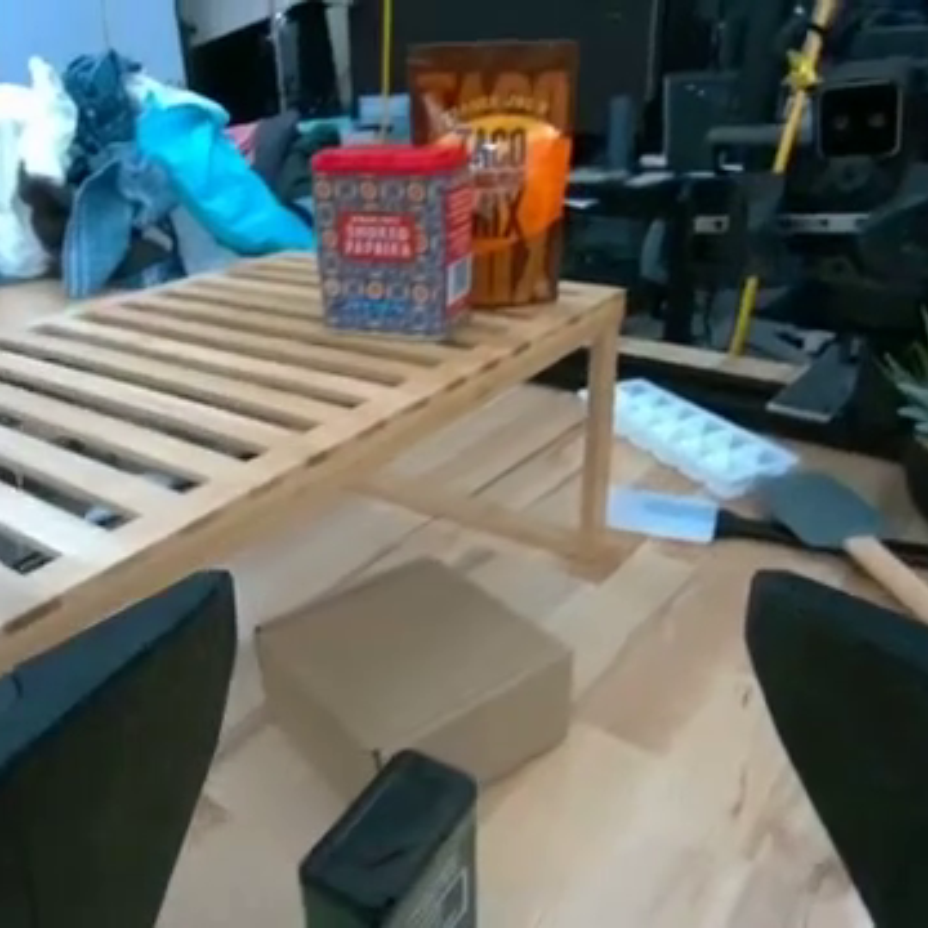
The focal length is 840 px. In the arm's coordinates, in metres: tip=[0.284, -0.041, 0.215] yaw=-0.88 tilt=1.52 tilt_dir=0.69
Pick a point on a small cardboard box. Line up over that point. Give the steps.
Small cardboard box: at (403, 666)
Where the gripper would land: below the picture
Gap right in the picture ≈ -0.009 m
Gap up in the picture ≈ 0.219 m
Picture right, in the arm's axes = (cos(yaw), sin(yaw)) = (cos(-0.88), sin(-0.88)) = (0.637, -0.771)
Picture up, in the arm's axes = (-sin(yaw), cos(yaw)) = (0.771, 0.637)
Move = gap right × picture right + gap up × picture up = -0.009 × (0.637, -0.771) + 0.219 × (0.771, 0.637) = (0.163, 0.146) m
Goal = tip + move = (0.284, -0.041) + (0.163, 0.146) = (0.447, 0.105) m
Length of the move = √(0.163² + 0.146²) = 0.219 m
Already lined up (within 0.02 m)? 0.219 ≥ 0.02, so no
